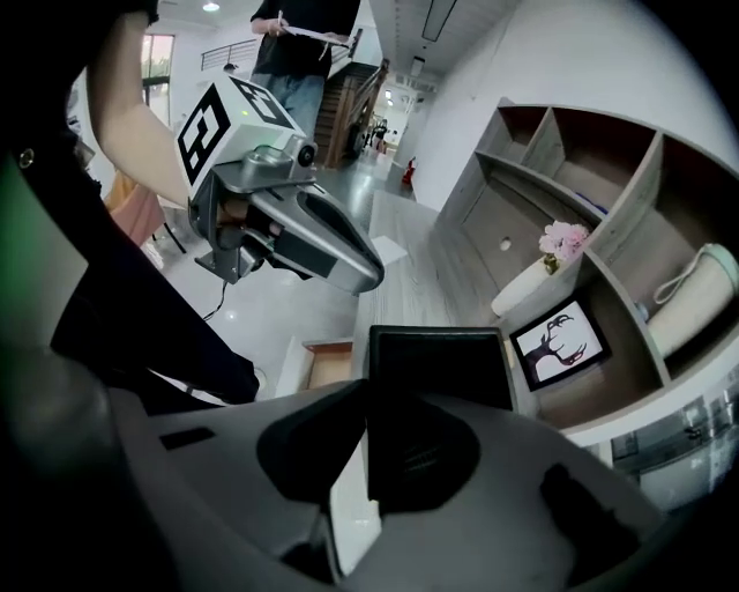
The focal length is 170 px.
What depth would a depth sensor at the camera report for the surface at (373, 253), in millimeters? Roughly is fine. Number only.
135

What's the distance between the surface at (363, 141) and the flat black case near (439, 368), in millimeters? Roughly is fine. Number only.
4397

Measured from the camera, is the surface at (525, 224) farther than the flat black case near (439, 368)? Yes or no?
yes

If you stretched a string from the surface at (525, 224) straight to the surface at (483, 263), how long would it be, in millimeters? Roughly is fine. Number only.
208

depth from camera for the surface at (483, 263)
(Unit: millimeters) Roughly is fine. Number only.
600

